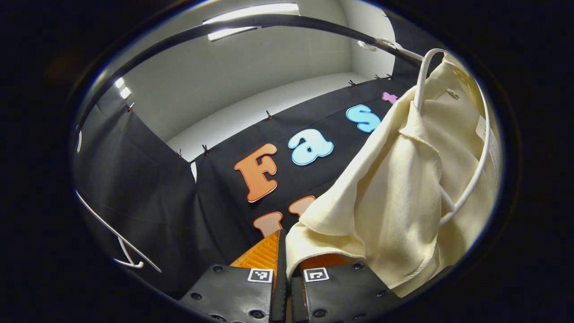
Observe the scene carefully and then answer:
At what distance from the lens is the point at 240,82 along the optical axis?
1.540m

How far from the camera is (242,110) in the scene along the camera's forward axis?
1575 millimetres

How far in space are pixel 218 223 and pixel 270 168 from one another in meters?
0.463

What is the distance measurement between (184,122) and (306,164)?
1919 mm

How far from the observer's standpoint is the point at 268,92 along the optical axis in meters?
1.739

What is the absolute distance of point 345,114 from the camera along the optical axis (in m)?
0.714

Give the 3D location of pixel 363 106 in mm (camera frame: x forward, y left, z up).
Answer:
(669, -429, 365)

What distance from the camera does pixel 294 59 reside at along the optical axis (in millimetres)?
1508

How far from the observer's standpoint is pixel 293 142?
783 mm

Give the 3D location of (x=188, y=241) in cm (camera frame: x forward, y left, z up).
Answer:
(49.3, 49.4, -44.2)

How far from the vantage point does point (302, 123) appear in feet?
2.740

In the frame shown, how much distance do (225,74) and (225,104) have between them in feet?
1.674

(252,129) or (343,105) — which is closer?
(343,105)

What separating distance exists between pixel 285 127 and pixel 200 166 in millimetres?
714

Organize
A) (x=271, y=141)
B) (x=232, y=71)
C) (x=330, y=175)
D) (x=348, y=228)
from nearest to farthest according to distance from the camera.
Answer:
(x=348, y=228)
(x=330, y=175)
(x=271, y=141)
(x=232, y=71)

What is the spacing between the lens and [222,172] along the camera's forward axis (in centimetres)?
85.7

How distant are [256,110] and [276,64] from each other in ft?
2.735

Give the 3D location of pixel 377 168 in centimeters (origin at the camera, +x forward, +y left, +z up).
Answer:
(16.9, -12.4, -0.7)

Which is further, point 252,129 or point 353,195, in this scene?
point 252,129

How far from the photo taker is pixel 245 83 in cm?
157.8

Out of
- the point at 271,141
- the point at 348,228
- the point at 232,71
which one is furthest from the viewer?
the point at 232,71

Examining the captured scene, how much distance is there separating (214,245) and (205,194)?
1.191 feet

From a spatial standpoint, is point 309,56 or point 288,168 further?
point 309,56
